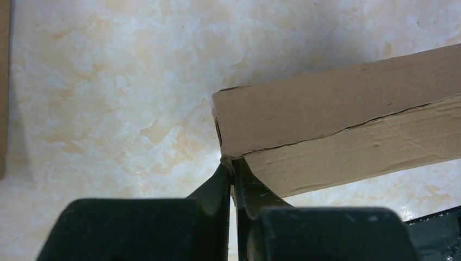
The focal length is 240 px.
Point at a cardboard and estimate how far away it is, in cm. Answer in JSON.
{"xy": [330, 128], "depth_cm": 14.8}
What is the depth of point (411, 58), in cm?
18.9
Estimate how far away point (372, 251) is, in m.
0.03
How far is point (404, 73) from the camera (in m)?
0.18
